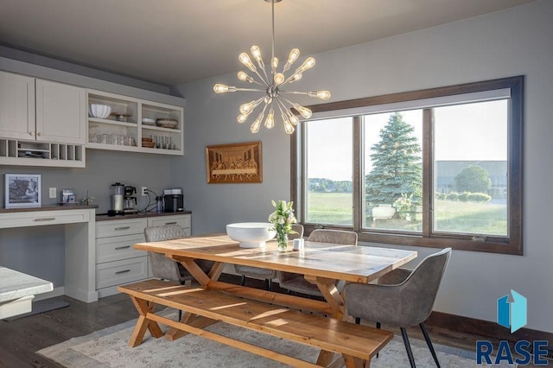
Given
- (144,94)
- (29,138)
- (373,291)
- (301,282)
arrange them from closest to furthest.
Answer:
(373,291) < (301,282) < (29,138) < (144,94)

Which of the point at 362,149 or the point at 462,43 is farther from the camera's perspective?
the point at 362,149

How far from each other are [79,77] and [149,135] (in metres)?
1.22

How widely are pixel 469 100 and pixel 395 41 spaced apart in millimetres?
900

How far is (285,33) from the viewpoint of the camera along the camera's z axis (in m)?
3.52

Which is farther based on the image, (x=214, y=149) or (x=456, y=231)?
(x=214, y=149)

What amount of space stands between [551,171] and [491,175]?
1.43 feet

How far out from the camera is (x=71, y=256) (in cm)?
427

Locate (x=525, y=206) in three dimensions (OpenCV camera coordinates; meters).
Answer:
(1.93, 0.18, 2.97)

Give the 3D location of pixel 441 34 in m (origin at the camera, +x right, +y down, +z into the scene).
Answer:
(1.44, -1.30, 3.35)

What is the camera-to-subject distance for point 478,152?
3287mm

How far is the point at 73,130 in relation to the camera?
160 inches

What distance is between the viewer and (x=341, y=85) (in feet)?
12.9

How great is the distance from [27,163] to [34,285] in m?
2.94

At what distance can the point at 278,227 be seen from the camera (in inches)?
107

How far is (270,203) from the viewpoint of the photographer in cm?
443

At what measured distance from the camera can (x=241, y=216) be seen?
4734 mm

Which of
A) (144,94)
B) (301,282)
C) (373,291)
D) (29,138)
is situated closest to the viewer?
(373,291)

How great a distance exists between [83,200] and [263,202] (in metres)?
2.10

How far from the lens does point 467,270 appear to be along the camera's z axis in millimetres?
3227

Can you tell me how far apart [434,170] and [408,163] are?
24cm

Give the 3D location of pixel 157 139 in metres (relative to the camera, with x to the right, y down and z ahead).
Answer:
(-1.62, -0.61, 5.22)
